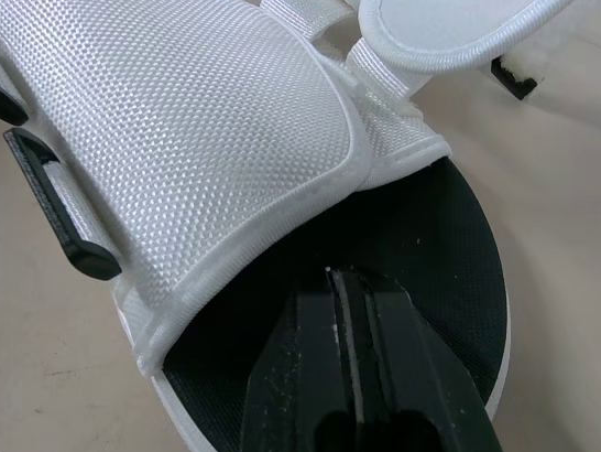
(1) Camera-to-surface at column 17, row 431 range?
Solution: 10.8 centimeters
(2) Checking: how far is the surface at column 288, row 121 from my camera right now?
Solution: 9.3 centimeters
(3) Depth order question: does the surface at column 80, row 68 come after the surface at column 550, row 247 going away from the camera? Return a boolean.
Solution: false
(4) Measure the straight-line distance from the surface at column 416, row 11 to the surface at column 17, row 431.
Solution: 14.4 centimeters
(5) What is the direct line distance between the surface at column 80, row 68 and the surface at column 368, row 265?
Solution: 7.8 centimeters
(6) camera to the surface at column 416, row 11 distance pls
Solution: 10.7 centimeters
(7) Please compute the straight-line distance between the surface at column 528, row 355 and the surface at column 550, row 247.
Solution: 3.9 centimeters
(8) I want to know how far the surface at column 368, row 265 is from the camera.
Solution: 10.4 centimeters
